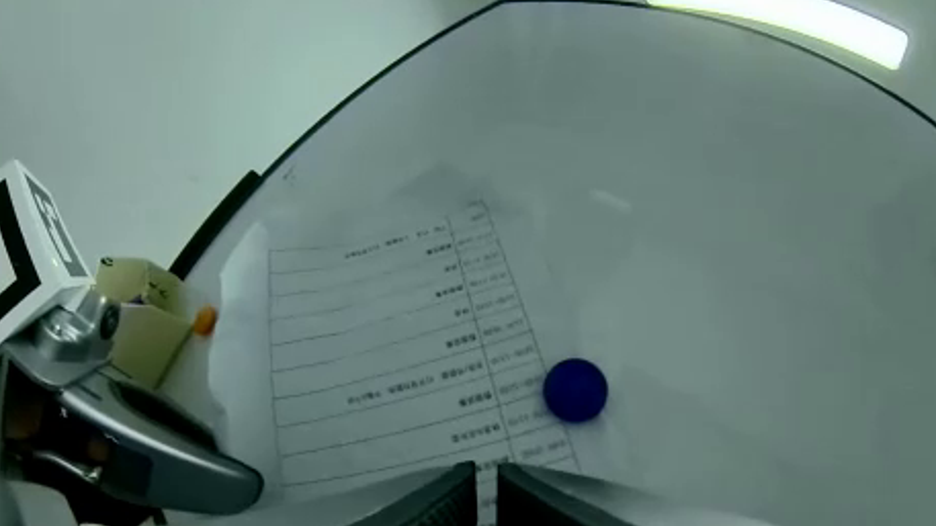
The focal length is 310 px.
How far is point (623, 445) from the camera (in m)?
0.12
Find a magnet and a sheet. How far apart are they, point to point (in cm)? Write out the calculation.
Magnet: at (574, 389), depth ≈ 13.2 cm
Sheet: at (394, 336), depth ≈ 17.3 cm
Gap across the image ≈ 9.3 cm
Depth gap = 17.3 - 13.2 = 4.1 cm
Distance = √(gap across the image² + depth gap²) = √(9.3² + 4.1²) = 10.2 cm
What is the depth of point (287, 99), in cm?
34.8
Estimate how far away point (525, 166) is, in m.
0.22
